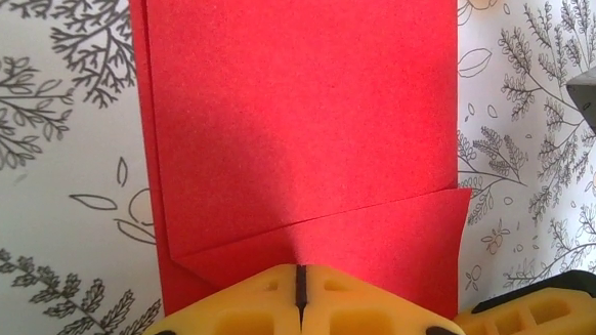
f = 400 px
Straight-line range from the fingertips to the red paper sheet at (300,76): five centimetres.
